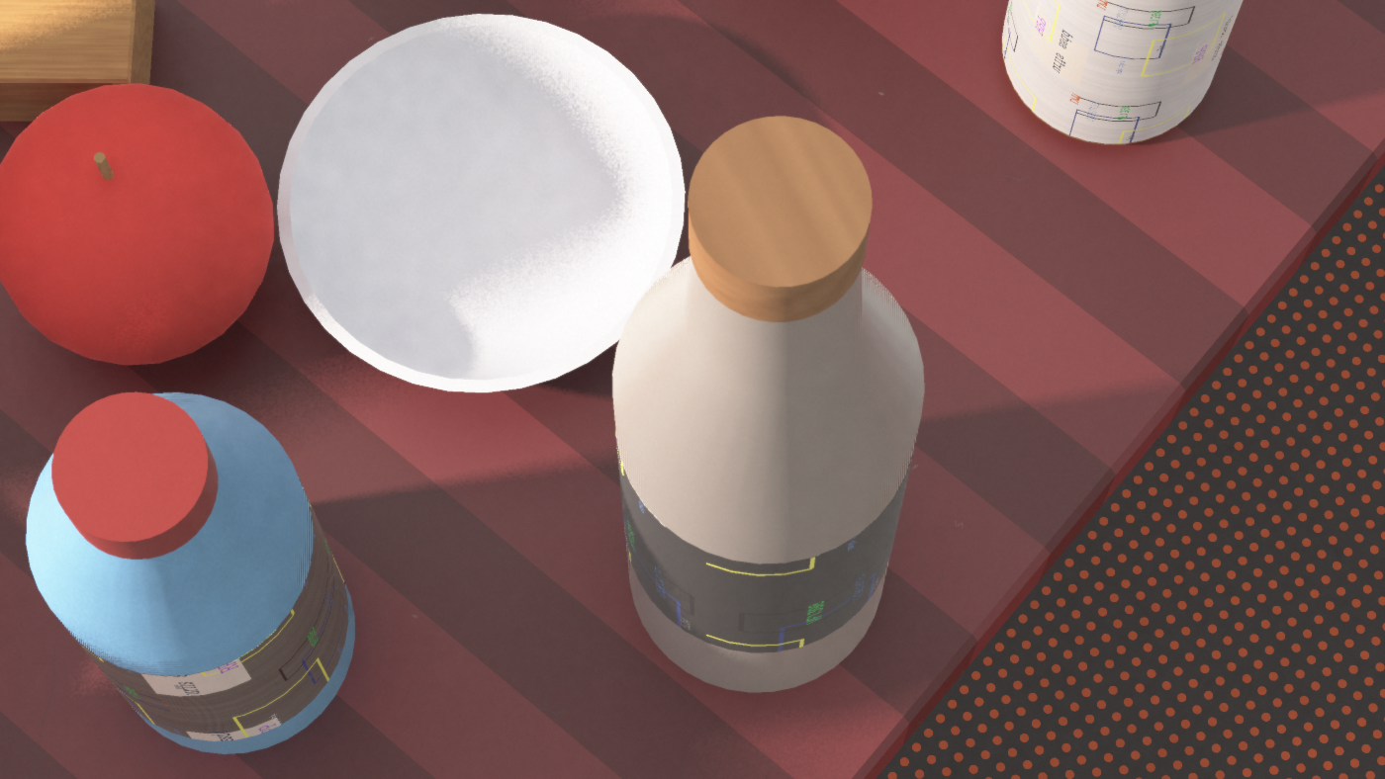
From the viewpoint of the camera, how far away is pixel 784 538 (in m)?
0.576

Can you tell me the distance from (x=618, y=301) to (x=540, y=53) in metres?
0.065

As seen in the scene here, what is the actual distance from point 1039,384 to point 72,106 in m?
0.236

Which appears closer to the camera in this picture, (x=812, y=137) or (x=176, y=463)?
(x=812, y=137)

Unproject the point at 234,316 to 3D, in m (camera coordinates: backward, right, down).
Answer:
(-0.704, -0.107, -0.017)

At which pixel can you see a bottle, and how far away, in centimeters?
[192, 569], 59.5 centimeters

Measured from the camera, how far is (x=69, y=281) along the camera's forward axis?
67.9 cm

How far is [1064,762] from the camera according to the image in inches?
52.90

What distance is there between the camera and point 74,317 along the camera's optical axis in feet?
2.246

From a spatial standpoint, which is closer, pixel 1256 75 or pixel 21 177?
pixel 21 177

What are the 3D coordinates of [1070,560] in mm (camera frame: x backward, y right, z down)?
(-1373, 172, 78)

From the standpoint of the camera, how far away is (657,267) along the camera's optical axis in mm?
707

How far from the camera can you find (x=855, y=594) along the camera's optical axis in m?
0.646

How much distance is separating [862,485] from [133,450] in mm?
140

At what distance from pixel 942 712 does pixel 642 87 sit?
2.221 ft

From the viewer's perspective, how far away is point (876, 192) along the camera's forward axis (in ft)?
2.432

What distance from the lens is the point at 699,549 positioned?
1.948ft

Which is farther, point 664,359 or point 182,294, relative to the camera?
point 182,294
